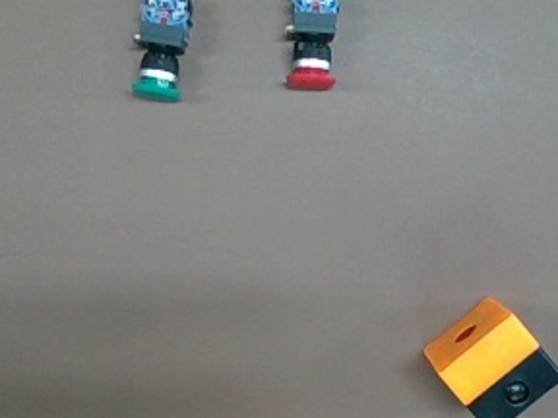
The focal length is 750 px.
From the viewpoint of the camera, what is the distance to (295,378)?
2.048ft

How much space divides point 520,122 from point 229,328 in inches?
11.41

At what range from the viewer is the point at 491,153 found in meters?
0.607

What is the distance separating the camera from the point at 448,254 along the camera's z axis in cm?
61.3

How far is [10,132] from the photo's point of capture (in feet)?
2.025

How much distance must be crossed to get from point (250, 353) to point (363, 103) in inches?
8.86

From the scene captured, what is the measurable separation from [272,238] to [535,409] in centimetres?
26.7

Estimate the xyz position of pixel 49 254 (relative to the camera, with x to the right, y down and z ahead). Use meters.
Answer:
(-0.189, 0.038, 0.623)

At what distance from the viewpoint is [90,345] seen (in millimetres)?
627

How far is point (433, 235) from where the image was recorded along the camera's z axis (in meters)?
0.612

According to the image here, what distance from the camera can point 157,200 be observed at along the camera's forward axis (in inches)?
24.32

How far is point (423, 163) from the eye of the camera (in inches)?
23.98

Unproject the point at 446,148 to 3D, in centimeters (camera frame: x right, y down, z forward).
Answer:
(13.5, -4.8, 60.8)

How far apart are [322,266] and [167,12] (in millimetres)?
231

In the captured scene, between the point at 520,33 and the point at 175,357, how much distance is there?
383 millimetres

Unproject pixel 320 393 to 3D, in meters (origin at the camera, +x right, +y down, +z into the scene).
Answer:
(0.036, 0.157, 0.624)

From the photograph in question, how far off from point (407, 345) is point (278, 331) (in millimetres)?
109

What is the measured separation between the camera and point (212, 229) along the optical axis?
618 mm
